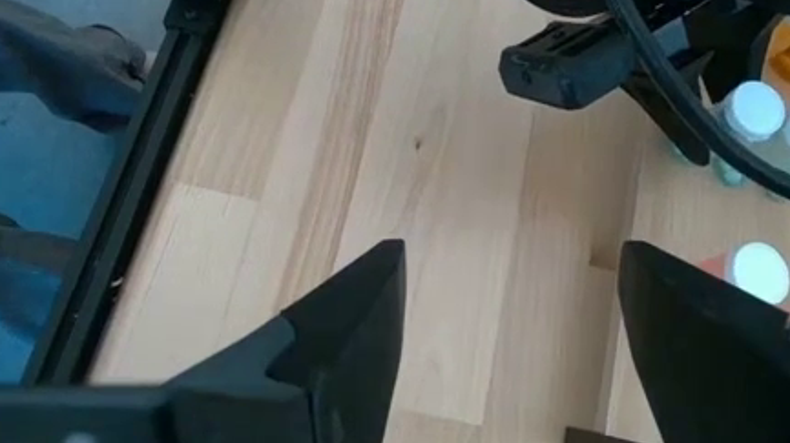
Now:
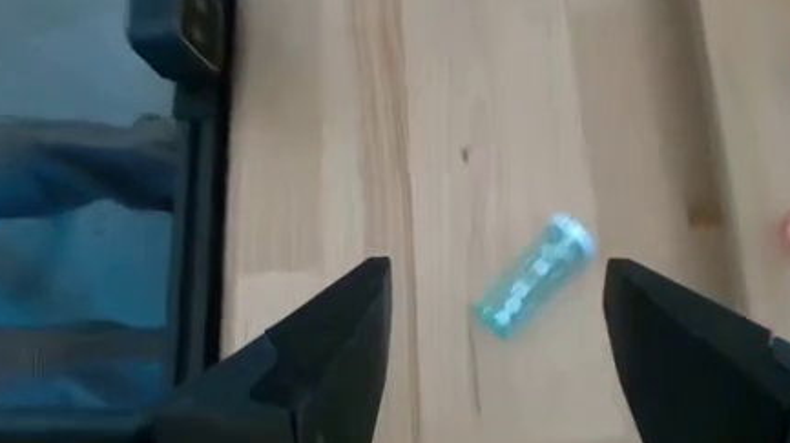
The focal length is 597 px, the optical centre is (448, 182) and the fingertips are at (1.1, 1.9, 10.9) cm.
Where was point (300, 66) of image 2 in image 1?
[296, 19]
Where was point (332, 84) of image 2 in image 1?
[321, 44]
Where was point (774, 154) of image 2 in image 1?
[673, 220]
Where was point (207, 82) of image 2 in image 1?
[207, 3]
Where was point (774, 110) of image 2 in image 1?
[682, 189]
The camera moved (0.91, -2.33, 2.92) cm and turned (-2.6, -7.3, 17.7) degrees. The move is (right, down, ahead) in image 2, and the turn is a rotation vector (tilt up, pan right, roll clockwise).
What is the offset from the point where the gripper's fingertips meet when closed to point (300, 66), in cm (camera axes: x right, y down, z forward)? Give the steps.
In image 1: (296, 19)
Lens distortion: small
Corrected for the turn = (296, 19) rotated by (2.6, 7.3, -17.7) degrees = (327, 37)
Disparity in y = 37 - 66 = -29 px
Pixels from centre = 37 - 182 = -145 px
Depth = (focal length × move down - pixels from centre × move ahead) / disparity = (597 × (-2.33) - (-145) × 2.92) / (-29) = (-1391.01 - (-423.4)) / (-29) = -967.61 / (-29) = 33.4 cm
Right of the camera = (x - centre x) × depth / focal length = (300 - 448) × 33.4 / 597 = -8.3 cm
Down from the camera = (y - centre y) × depth / focal length = (66 - 182) × 33.4 / 597 = -6.5 cm
Offset = (right, down, depth) - fingertips = (-8.3, -6.5, 33.4) - (1.1, 1.9, 10.9) = (-9.4, -8.4, 22.5) cm
Would the fingertips close on that exact spot? no
